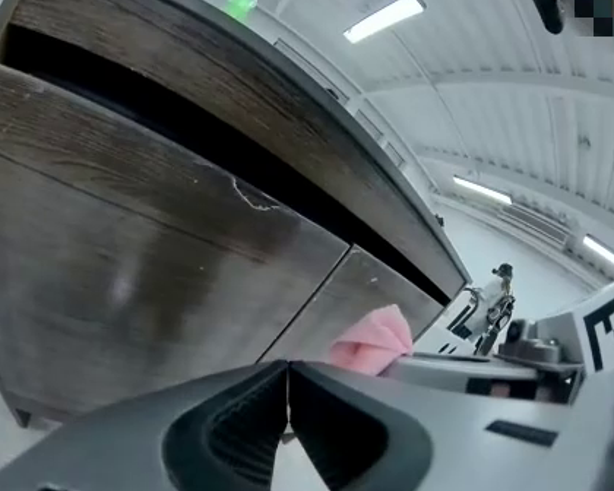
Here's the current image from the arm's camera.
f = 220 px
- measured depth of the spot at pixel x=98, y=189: 5 in
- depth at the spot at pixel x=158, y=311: 7 in
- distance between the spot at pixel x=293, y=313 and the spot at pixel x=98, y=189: 9 in
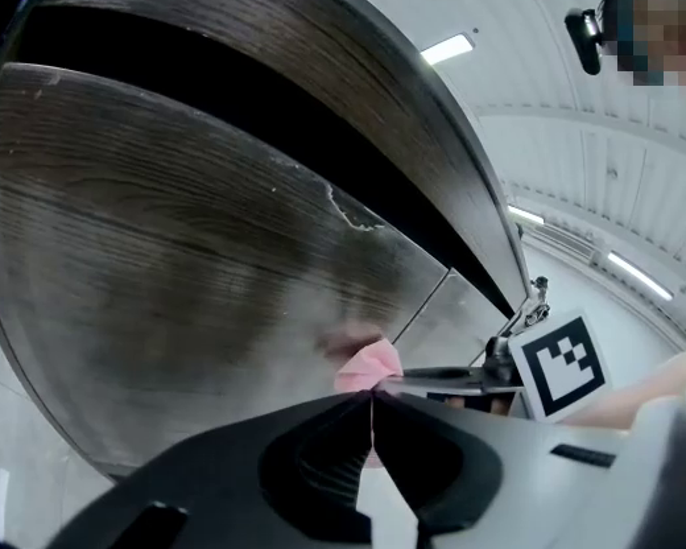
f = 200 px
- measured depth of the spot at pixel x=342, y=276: 5 in
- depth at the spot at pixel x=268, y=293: 5 in
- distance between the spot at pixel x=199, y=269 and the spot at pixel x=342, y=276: 3 in
